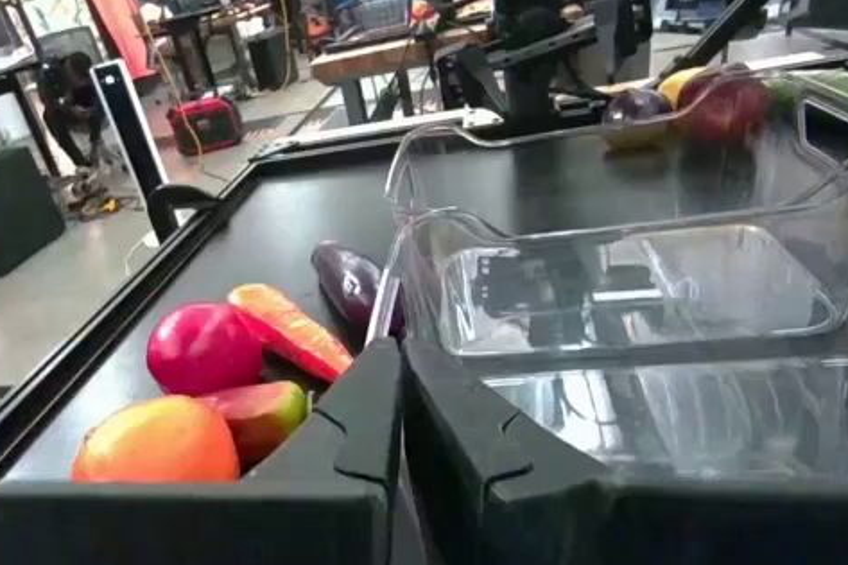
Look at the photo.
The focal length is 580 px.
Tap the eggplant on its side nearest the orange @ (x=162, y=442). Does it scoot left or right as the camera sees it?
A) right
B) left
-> A)
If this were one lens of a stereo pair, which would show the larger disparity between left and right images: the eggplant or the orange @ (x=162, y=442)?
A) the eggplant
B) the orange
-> B)
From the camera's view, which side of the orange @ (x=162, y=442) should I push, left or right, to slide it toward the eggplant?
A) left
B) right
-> A)
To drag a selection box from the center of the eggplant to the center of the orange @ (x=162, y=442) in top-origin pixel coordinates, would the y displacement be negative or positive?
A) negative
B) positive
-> B)
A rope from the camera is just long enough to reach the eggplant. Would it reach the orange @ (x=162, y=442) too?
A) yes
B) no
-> A)
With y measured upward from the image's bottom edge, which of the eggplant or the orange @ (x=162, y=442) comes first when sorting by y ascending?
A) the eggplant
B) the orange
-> B)
